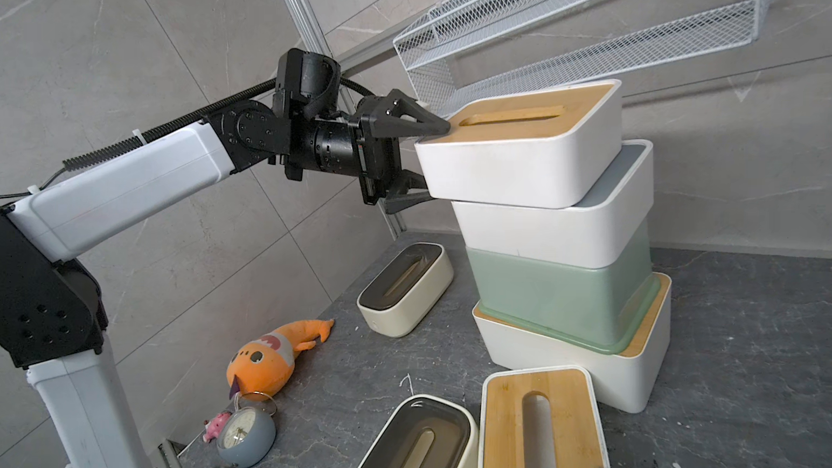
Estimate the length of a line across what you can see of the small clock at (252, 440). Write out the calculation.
Real span ≈ 8.4 cm
Edge pixels: (225, 425), (269, 450)
Span in pixels = sqrt((269 - 225)^2 + (450 - 425)^2) = 51 px
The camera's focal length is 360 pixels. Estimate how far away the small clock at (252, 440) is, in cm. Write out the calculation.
Depth = focal length * real span / span in pixels = 360 * 8.4 / 51 = 59.3 cm
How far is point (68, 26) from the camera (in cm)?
57.1
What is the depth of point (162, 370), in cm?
71.1
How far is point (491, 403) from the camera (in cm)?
43.0
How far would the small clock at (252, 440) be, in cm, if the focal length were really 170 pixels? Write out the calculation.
Depth = focal length * real span / span in pixels = 170 * 8.4 / 51 = 28.0 cm
